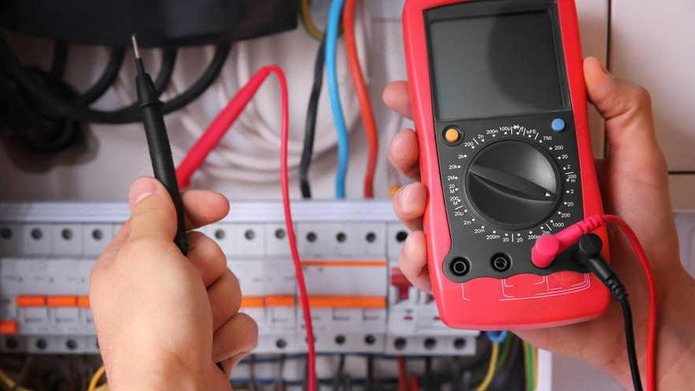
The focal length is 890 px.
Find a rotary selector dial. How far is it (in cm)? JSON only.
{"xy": [510, 181], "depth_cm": 44.8}
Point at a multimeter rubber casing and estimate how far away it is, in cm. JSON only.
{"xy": [503, 149], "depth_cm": 45.3}
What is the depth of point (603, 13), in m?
0.474
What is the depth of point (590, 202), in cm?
44.5
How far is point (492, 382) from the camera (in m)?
0.578
